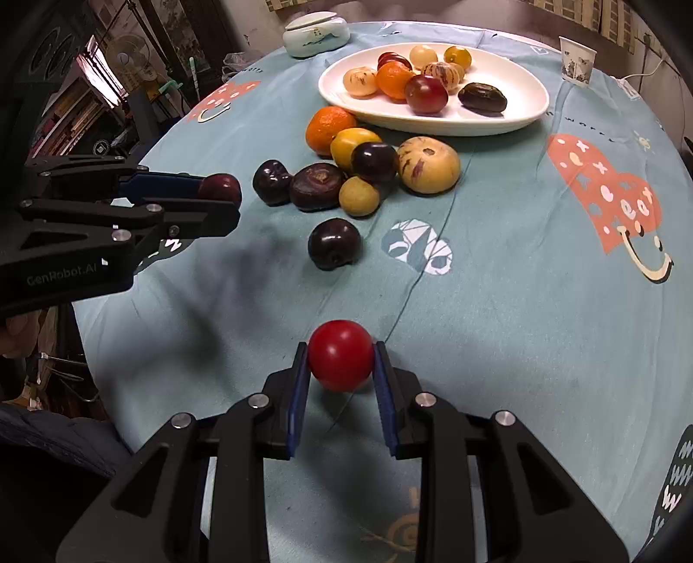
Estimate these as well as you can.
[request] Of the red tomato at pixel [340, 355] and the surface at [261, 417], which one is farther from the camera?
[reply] the red tomato at pixel [340, 355]
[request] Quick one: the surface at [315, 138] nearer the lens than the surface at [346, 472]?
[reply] nope
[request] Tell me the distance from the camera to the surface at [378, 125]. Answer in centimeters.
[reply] ~19.5 cm
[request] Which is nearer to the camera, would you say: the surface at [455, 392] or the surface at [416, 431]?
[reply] the surface at [416, 431]
